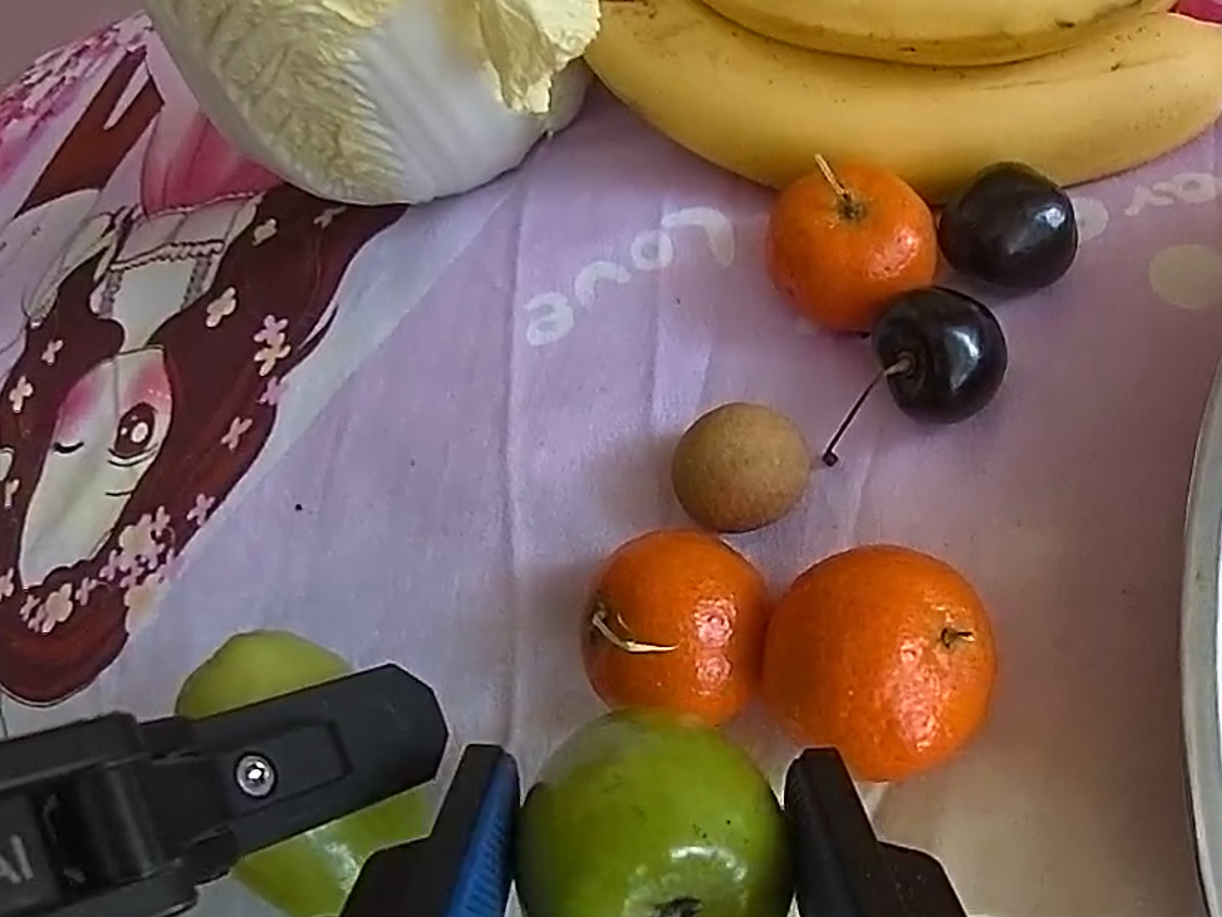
[request] From the camera, how far is the pink cartoon-print cloth? Tell me briefly.
[reply] Somewhere near 26.2 cm.
[request] Jaw opening for the small brown round fruit at column 744, row 457? Tell me briefly.
[reply] 2.6 cm
[request] how far away is the small brown round fruit at column 744, row 457 from the camera in this shot
Tell me briefly.
[reply] 17.1 cm or so.
[request] Now find how far the pink cartoon-print cloth at column 148, row 403 is from the small brown round fruit at column 744, row 457. Tell me briefly.
[reply] approx 20.2 cm
